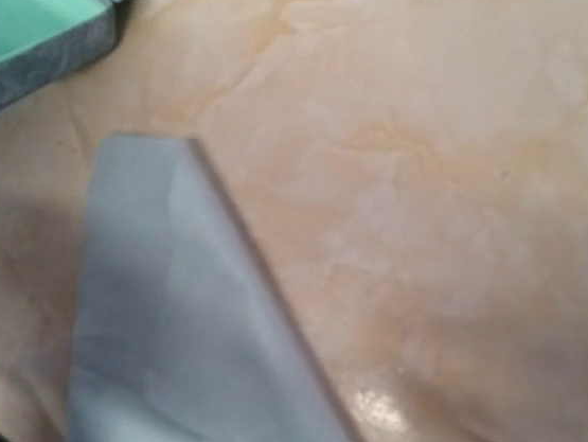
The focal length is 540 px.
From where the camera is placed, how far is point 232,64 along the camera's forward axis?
16.2 centimetres

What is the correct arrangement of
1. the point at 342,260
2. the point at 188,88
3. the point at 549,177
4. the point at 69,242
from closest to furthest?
the point at 549,177 < the point at 342,260 < the point at 188,88 < the point at 69,242

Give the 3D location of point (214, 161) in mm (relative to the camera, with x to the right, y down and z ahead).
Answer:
(-24, -18, 164)

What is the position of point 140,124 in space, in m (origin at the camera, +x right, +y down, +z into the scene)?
(-0.052, -0.033, 0.178)

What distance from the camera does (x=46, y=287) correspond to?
0.198 m

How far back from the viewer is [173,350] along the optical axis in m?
0.169

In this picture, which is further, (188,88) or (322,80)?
(188,88)

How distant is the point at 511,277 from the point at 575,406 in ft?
0.116

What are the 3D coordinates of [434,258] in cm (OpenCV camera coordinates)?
(3.6, 0.9, 13.4)

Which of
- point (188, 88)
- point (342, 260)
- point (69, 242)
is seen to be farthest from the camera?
point (69, 242)

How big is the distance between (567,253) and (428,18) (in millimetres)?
70

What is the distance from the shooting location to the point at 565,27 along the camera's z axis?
120 mm

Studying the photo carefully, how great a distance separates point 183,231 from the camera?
0.551 feet

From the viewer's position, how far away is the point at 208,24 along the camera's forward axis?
0.167 m

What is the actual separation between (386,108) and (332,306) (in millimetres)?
55

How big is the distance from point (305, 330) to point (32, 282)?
0.120 m

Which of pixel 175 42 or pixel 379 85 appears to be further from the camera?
pixel 175 42

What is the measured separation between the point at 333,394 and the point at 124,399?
0.078m

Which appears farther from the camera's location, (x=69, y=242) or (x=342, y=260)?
(x=69, y=242)

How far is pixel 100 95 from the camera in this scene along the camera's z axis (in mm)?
188

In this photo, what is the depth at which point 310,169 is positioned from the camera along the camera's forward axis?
15.0cm

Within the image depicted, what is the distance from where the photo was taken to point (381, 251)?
5.51 inches
